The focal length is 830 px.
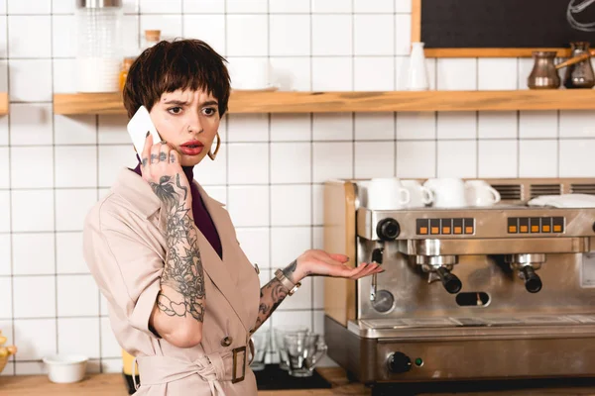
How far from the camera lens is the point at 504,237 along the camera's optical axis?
2111mm

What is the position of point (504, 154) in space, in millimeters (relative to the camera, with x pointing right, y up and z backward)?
(646, 135, -2600)

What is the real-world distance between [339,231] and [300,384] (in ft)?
1.40

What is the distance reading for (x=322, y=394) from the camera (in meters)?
2.13

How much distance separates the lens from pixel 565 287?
7.43 feet

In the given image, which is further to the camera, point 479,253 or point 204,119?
point 479,253

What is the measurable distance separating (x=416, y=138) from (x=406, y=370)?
829mm

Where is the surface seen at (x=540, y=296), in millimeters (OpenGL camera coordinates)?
(658, -267, -2250)

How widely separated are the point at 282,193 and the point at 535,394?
0.93 metres

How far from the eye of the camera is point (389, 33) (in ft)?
8.34

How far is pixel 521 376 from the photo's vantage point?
81.2 inches

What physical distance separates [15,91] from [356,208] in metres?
1.07

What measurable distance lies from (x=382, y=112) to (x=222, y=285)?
1.20 meters

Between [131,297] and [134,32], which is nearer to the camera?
[131,297]

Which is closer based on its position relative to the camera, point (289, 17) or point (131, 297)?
point (131, 297)

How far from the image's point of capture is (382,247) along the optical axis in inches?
86.1

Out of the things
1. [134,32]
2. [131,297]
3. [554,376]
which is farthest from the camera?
[134,32]

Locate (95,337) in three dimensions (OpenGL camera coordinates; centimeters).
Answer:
(-60, -42, -249)

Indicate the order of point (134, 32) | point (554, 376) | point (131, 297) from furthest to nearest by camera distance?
point (134, 32) → point (554, 376) → point (131, 297)

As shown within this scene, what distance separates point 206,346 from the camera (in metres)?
1.47

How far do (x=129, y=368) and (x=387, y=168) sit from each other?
0.97 m

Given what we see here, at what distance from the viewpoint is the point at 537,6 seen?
2.55 m

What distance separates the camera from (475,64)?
2570 millimetres
